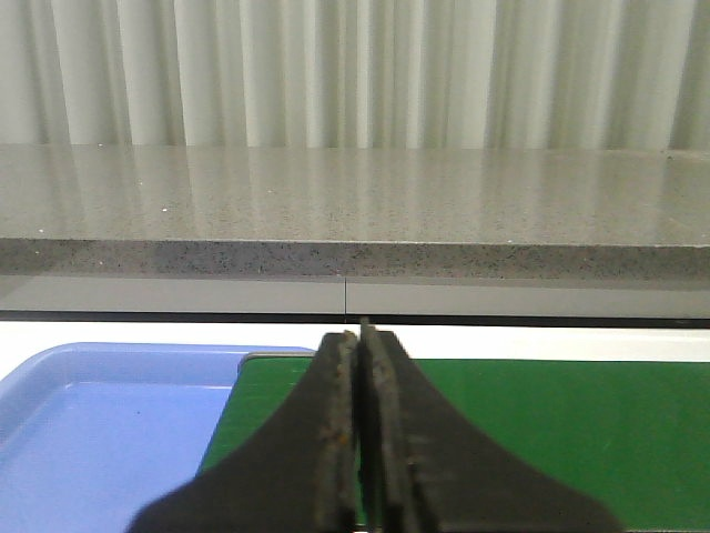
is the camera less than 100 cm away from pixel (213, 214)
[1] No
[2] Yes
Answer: [2]
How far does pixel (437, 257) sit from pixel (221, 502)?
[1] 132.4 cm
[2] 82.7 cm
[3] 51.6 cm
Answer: [3]
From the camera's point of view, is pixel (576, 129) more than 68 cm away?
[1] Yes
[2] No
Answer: [1]
